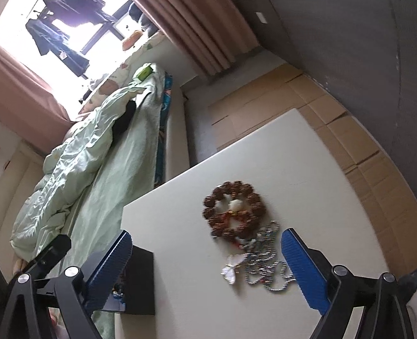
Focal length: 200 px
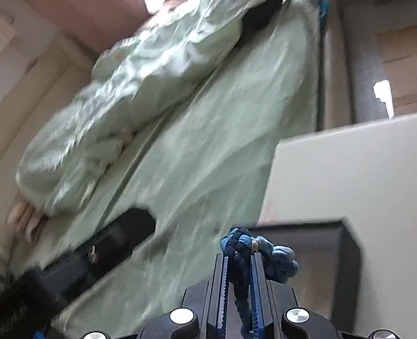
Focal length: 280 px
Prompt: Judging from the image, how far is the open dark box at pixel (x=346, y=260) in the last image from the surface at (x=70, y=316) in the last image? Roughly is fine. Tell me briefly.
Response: 569mm

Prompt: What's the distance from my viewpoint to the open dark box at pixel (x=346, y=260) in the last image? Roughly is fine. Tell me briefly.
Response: It's about 174mm away.

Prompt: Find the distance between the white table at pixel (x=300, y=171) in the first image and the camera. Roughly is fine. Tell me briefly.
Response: About 243mm.

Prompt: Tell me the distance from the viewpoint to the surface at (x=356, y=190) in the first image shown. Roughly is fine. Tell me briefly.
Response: 542mm from the camera.

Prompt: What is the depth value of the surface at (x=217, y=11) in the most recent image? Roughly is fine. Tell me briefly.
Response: Around 723mm.

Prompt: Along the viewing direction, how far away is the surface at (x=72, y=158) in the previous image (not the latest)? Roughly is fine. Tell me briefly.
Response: Somewhere near 1085mm.

